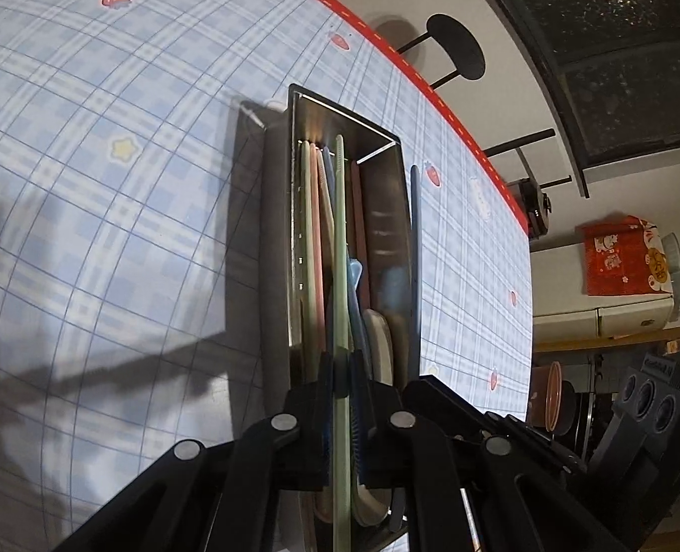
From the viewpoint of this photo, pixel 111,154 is 11.6 cm away.
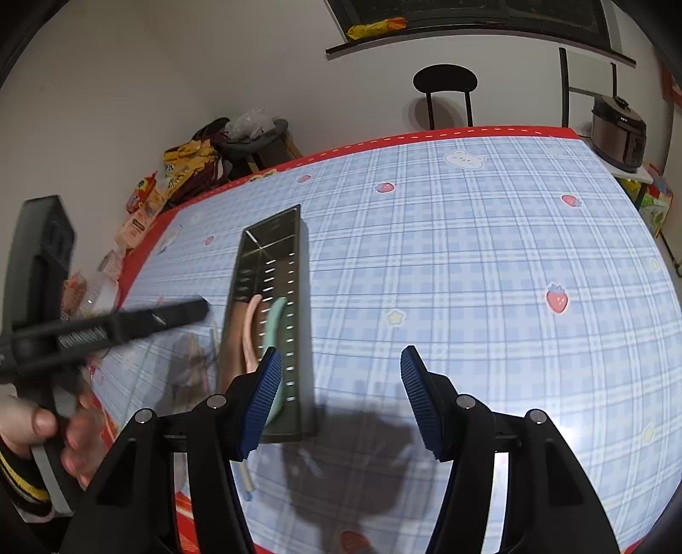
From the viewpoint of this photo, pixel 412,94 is 90.0 cm away.
